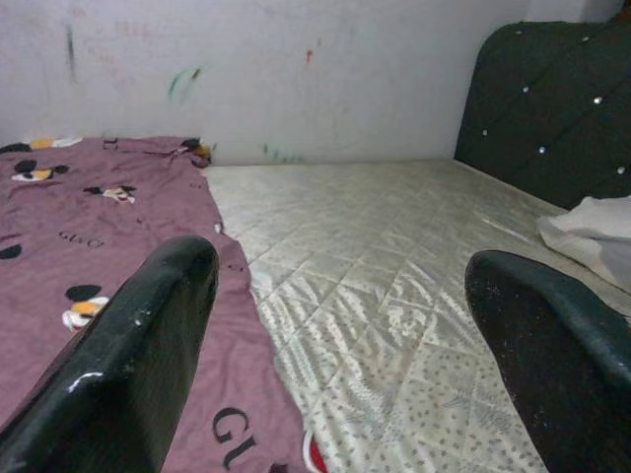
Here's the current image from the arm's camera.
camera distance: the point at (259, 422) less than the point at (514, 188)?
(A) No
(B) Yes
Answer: B
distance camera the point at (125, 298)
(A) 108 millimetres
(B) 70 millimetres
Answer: B
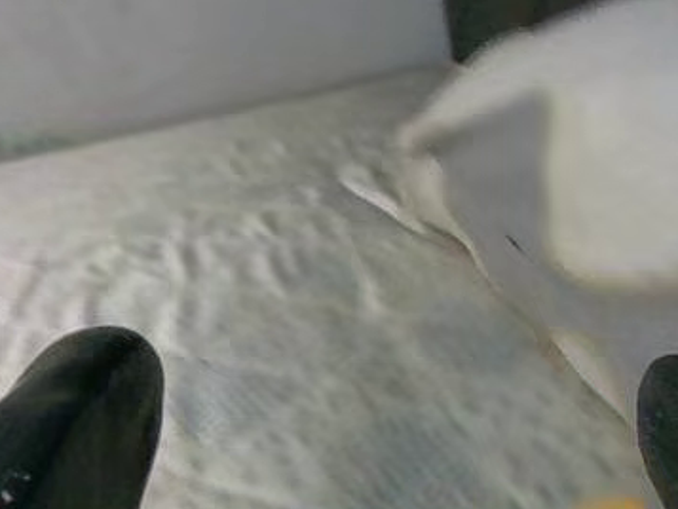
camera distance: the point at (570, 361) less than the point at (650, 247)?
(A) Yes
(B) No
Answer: B
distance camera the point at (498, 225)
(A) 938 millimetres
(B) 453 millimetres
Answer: B
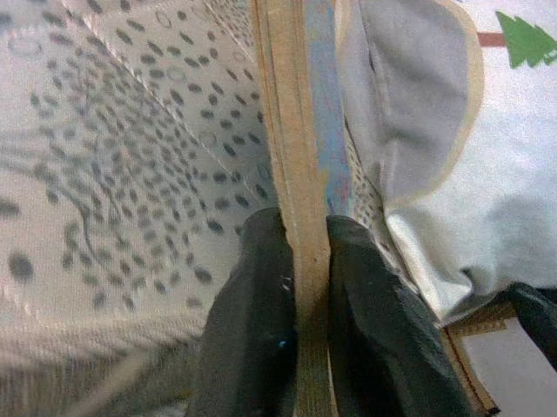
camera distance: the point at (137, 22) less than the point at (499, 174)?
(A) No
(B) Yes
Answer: B
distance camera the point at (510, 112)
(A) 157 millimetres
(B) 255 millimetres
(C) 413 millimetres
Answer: B
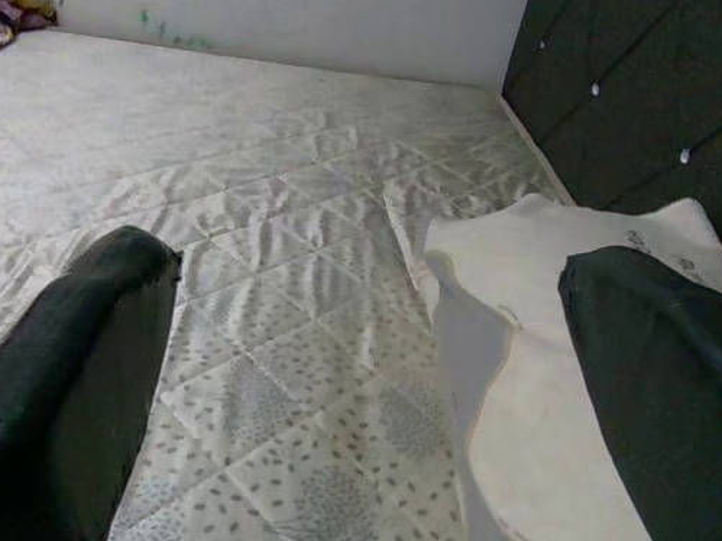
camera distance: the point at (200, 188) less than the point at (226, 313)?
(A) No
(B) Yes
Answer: A
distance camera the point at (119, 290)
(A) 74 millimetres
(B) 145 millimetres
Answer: A
